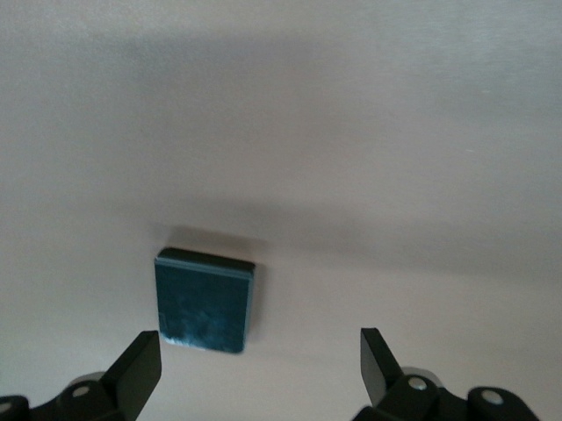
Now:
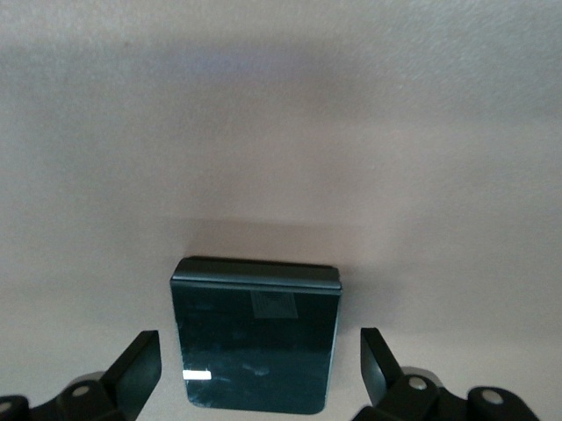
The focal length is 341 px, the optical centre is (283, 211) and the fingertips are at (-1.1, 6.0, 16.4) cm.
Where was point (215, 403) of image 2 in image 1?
[180, 341]
